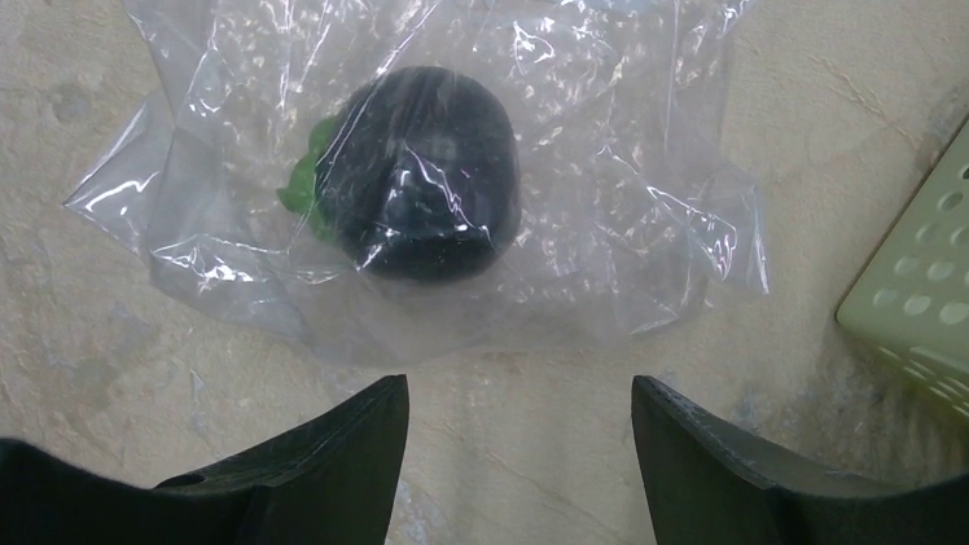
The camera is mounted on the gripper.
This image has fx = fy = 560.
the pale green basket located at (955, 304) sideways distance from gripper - 14.3 cm to the right
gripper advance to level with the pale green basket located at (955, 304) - 3.6 cm
